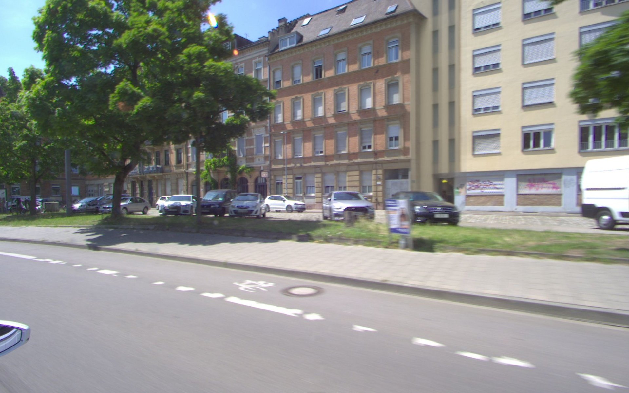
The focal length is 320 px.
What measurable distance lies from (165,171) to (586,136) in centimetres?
4331

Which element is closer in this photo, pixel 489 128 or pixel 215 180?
pixel 489 128

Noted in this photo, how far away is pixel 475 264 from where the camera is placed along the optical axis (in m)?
6.47

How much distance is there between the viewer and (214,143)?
15.4 metres

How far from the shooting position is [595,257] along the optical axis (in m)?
6.33

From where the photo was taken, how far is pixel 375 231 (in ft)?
31.2

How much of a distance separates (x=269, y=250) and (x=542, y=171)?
20133mm

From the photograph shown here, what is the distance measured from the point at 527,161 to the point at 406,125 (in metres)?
17.5

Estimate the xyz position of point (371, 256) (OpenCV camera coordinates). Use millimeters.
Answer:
(1330, 1216, 7579)

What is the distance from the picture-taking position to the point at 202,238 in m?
11.5

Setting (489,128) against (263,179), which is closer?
(489,128)

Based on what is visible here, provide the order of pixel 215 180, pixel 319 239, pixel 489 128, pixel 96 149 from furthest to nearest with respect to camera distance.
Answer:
1. pixel 215 180
2. pixel 489 128
3. pixel 96 149
4. pixel 319 239

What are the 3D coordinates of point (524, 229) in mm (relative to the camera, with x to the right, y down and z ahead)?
(7690, 942, 11817)

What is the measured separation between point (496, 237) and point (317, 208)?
2132 centimetres

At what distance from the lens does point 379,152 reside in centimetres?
2642

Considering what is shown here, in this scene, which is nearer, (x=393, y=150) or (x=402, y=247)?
(x=402, y=247)

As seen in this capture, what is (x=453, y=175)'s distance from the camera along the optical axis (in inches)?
935

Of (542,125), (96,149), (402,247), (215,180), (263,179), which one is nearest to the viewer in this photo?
(402,247)

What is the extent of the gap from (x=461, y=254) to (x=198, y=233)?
949 cm

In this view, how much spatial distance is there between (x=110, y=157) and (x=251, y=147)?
57.8 feet

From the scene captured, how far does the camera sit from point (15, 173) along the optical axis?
27.8 m

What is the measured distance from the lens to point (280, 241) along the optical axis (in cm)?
1013

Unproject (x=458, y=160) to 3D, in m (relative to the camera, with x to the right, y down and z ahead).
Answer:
(10.38, -2.93, 23.32)
